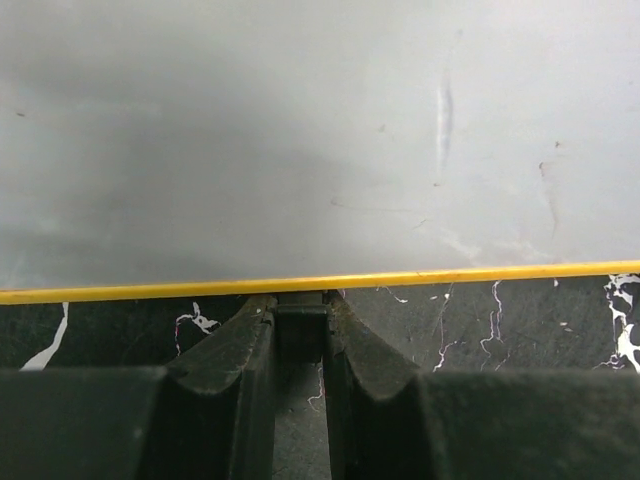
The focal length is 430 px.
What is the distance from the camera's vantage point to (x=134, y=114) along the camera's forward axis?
135 millimetres

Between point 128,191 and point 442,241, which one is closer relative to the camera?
point 128,191

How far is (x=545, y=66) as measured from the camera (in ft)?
0.54

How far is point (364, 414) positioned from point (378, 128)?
122 millimetres

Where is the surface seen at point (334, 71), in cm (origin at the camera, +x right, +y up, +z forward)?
(0.5, 5.7, 14.8)

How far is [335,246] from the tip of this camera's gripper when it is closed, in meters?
0.02

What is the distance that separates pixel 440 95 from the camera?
15.6 cm

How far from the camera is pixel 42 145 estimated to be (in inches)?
5.15

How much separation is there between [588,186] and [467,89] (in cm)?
6.1

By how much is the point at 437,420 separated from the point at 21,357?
147mm

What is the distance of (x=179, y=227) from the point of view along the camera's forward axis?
14.0cm

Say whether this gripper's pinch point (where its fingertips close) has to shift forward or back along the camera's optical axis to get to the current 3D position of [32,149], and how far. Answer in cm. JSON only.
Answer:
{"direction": "back", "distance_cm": 1.9}

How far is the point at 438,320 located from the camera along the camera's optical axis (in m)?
0.16

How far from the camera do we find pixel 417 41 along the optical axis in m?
0.15

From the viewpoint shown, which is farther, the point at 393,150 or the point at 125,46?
the point at 393,150

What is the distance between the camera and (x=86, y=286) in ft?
0.44

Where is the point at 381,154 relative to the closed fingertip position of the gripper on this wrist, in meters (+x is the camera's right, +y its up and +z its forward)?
(0.028, 0.049, 0.004)

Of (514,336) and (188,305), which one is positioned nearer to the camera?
(188,305)

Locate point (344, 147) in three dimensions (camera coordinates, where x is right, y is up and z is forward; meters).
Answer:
(0.008, 0.032, 0.150)

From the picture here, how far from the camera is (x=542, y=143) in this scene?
0.538 feet

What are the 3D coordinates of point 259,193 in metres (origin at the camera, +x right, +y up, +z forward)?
(-0.020, 0.016, 0.145)

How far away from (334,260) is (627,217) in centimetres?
11.7

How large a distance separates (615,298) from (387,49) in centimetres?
13.8

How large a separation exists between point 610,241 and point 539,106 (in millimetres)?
59

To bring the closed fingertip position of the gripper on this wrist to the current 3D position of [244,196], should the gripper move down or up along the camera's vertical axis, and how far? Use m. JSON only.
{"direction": "up", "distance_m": 0.034}
